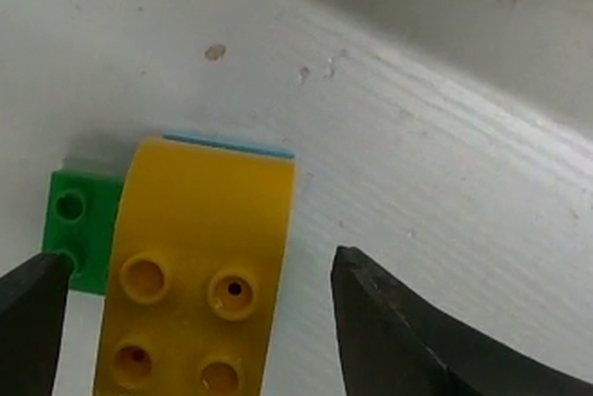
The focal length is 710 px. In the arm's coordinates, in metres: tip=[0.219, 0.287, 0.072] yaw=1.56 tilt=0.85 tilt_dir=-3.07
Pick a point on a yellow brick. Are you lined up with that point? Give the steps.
Yellow brick: at (205, 213)
Where the gripper would land if lowered straight down: (197, 266)
Error right in the image: about 0.003 m
Error up in the image: about 0.011 m
Image right, in the arm's axes = (cos(yaw), sin(yaw)) = (cos(1.56), sin(1.56)) = (0.011, 1.000)
Image up, in the arm's axes = (-sin(yaw), cos(yaw)) = (-1.000, 0.011)
Move = error right * image right + error up * image up = 0.003 * (0.011, 1.000) + 0.011 * (-1.000, 0.011) = (-0.011, 0.003) m
New position = tip + move = (0.219, 0.287) + (-0.011, 0.003) = (0.208, 0.290) m
Length of the move = sqrt((-0.011)^2 + 0.003^2) = 0.011 m
Lined up (within 0.02 m)? 0.011 < 0.02, so yes
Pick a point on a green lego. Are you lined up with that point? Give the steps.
Green lego: at (81, 197)
Where the gripper would land if lowered straight down: (197, 266)
Error right in the image: about -0.034 m
Error up in the image: about 0.012 m
Image right, in the arm's axes = (cos(yaw), sin(yaw)) = (cos(1.56), sin(1.56)) = (0.011, 1.000)
Image up, in the arm's axes = (-sin(yaw), cos(yaw)) = (-1.000, 0.011)
Move = error right * image right + error up * image up = -0.034 * (0.011, 1.000) + 0.012 * (-1.000, 0.011) = (-0.012, -0.034) m
New position = tip + move = (0.219, 0.287) + (-0.012, -0.034) = (0.207, 0.253) m
Length of the move = sqrt((-0.012)^2 + (-0.034)^2) = 0.036 m
Lined up (within 0.02 m)? 0.036 >= 0.02, so no
